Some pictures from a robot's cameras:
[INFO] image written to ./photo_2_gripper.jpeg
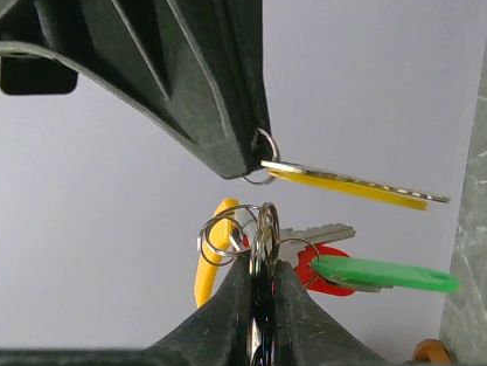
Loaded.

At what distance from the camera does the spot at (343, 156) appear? approximately 64.4 cm
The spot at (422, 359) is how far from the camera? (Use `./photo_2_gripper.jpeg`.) approximately 55.4 cm
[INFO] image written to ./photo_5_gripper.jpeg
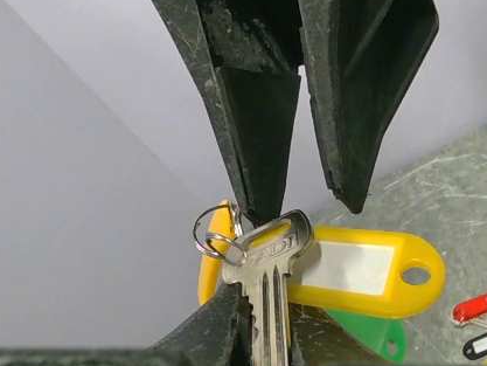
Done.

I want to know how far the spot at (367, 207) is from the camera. approximately 75.8 cm
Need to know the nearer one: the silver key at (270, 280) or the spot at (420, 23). the silver key at (270, 280)
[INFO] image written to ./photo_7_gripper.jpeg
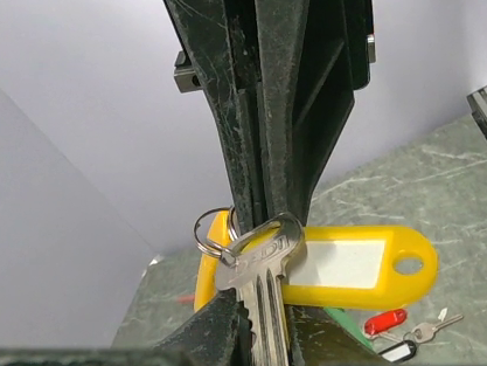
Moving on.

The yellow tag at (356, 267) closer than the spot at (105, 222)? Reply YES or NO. YES
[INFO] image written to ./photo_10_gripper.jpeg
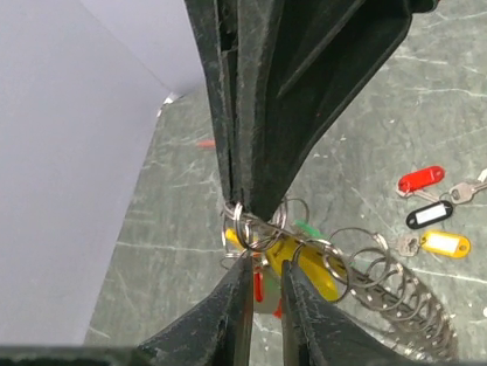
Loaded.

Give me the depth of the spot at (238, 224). approximately 14.1 cm
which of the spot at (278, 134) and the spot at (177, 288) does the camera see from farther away the spot at (177, 288)
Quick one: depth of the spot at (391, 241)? approximately 46.7 cm
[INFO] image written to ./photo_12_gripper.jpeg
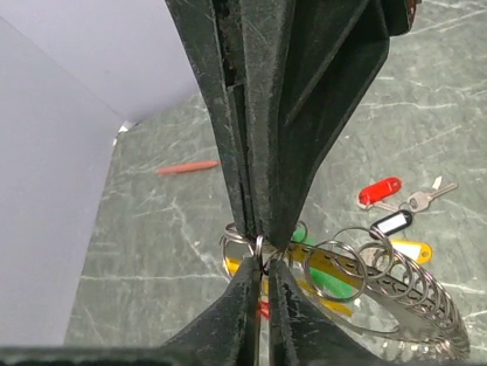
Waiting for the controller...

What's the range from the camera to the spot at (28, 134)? approximately 80.1 cm
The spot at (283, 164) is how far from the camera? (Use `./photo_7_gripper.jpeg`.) approximately 12.1 cm
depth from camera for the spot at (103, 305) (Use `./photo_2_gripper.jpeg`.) approximately 64.0 cm
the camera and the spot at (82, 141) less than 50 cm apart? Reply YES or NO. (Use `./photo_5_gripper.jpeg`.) NO
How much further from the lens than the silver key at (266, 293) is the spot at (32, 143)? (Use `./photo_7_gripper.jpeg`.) approximately 78.8 cm
